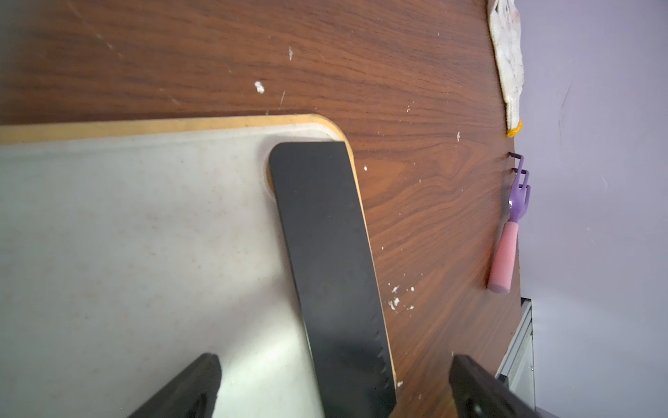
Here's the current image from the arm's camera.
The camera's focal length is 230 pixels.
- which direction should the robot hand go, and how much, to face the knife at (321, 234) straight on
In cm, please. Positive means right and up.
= -0.7, 2.1
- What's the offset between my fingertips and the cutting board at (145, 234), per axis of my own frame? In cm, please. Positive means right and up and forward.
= -6.8, 4.6, 1.0
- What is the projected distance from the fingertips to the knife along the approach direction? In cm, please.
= 5.3
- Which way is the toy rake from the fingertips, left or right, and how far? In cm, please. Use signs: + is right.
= 23.3
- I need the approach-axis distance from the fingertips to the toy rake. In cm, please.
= 20.4
